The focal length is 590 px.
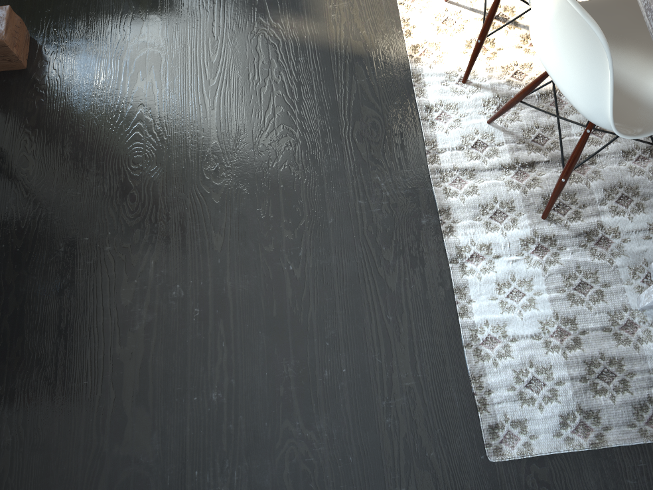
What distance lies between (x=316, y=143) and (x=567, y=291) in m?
0.93

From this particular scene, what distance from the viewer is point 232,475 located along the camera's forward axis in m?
1.61

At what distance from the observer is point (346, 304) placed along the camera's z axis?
178 centimetres

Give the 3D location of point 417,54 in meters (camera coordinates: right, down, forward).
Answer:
(0.33, -0.69, 2.14)

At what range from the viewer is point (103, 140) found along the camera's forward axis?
82.0 inches

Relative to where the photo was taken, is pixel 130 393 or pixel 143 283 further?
pixel 143 283

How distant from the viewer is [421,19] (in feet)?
7.23

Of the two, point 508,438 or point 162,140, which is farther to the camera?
point 162,140

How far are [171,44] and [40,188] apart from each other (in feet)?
2.38

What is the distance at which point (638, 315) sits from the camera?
1.70 meters

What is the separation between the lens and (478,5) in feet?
7.25

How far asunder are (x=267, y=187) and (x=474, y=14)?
1.03 metres

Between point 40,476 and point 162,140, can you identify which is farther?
point 162,140

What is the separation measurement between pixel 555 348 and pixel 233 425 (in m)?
0.94

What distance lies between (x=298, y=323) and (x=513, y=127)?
0.98 meters

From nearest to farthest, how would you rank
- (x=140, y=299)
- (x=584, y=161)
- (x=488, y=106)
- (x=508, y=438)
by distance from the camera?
(x=508, y=438), (x=584, y=161), (x=140, y=299), (x=488, y=106)

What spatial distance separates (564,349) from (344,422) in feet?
2.15

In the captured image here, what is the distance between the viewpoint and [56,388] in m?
1.74

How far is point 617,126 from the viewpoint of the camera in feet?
4.80

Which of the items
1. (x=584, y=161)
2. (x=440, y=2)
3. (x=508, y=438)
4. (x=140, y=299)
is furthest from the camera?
(x=440, y=2)

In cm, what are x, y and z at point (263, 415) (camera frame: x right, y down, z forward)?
(-18, 48, 167)

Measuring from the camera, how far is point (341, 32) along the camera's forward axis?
2.21m

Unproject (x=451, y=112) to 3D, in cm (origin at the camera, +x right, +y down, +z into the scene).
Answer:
(43, -46, 203)
